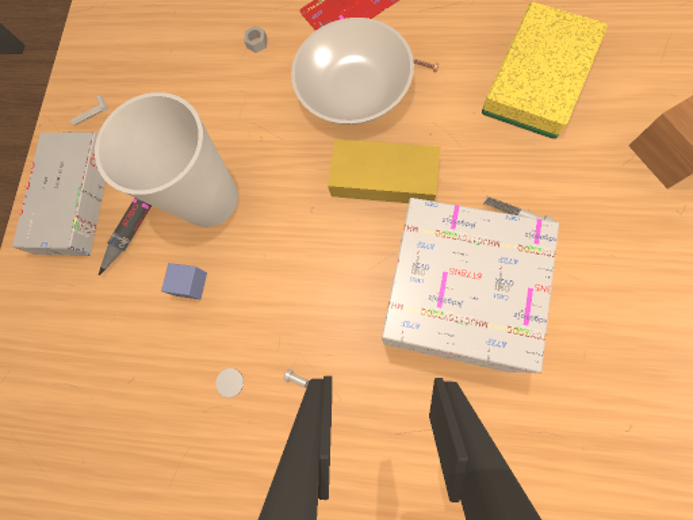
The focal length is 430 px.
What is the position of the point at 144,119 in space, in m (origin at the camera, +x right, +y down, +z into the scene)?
(-0.145, -0.101, 0.308)

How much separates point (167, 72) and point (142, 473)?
0.357 m

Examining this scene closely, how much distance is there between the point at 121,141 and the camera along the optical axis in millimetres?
304

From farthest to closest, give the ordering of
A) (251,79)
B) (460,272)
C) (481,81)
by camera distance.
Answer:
(251,79) → (481,81) → (460,272)

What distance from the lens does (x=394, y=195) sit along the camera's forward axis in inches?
13.63

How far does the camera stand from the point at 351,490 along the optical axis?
309 millimetres

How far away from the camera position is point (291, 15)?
418 millimetres

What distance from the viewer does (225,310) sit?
0.352 metres

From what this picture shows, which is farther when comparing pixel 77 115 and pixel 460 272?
pixel 77 115

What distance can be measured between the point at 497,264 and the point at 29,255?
0.395 m

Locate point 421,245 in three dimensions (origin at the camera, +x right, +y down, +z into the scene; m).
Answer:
(0.047, -0.009, 0.269)

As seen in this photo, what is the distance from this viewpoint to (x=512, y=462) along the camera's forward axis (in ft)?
0.993

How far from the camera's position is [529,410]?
310 mm

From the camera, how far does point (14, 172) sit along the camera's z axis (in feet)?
4.275

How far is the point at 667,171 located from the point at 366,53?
265mm

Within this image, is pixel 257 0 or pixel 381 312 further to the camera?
pixel 257 0

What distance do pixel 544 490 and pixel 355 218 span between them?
242 millimetres
